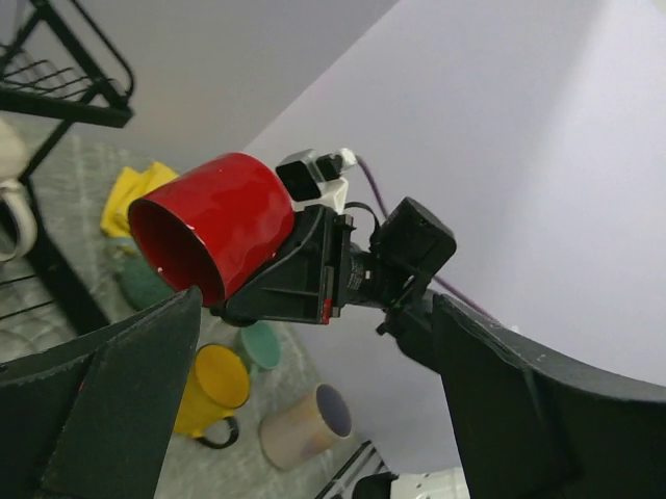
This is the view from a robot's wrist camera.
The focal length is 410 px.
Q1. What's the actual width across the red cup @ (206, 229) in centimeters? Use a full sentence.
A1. The real-world width of the red cup @ (206, 229) is close to 11.0 centimetres.

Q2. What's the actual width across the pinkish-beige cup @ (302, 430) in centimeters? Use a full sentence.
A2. The real-world width of the pinkish-beige cup @ (302, 430) is close to 7.5 centimetres.

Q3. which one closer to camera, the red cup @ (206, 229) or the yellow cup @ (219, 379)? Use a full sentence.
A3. Of the two, the red cup @ (206, 229) and the yellow cup @ (219, 379), the one nearest the camera is the red cup.

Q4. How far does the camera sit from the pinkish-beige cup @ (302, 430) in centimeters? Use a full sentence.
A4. The range from the camera to the pinkish-beige cup @ (302, 430) is 56.5 centimetres.

